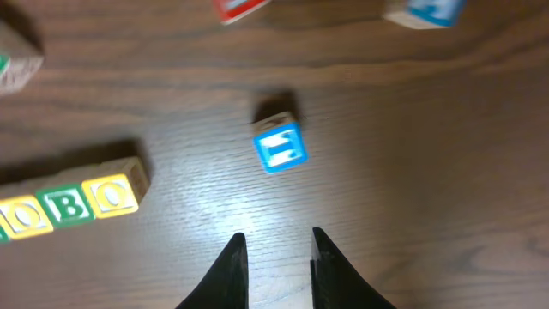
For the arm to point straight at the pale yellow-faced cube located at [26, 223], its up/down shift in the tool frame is 51 mm down.
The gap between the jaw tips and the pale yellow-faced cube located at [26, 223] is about 192 mm.
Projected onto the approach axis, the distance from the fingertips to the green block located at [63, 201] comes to 82 mm.
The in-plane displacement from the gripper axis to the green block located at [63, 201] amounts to 140 mm to the left and 35 mm down.
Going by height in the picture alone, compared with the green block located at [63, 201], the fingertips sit lower.
